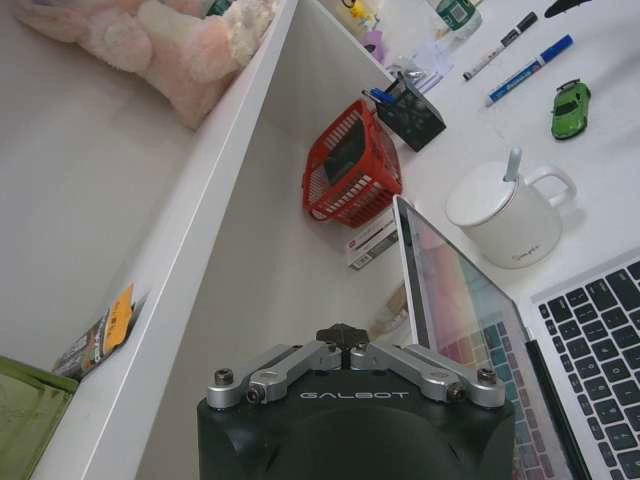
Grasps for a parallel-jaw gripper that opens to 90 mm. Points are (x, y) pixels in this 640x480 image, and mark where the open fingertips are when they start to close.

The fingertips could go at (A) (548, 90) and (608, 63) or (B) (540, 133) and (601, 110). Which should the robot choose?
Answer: B

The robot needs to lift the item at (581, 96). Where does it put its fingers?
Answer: [[549, 119], [597, 102]]

